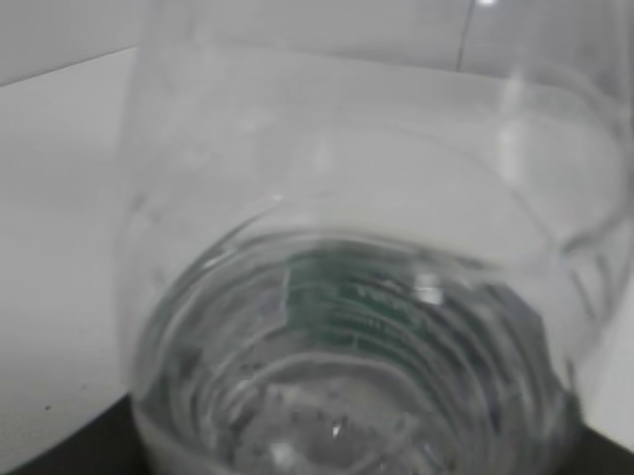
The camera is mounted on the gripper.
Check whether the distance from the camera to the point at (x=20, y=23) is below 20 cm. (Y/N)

N.

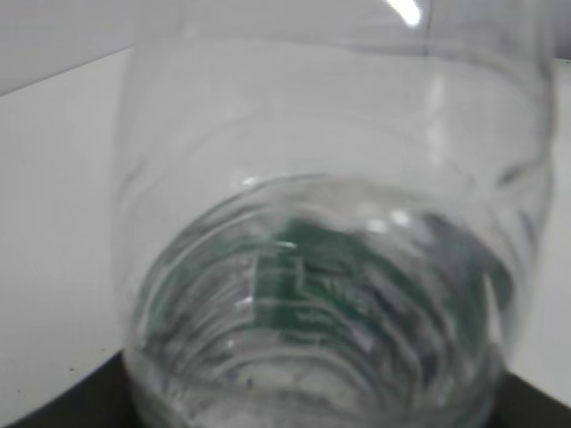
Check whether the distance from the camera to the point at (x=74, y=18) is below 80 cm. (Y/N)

Y.

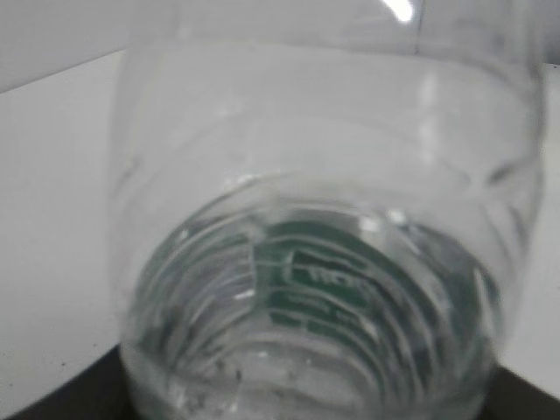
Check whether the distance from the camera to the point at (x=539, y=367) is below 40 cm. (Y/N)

Y.

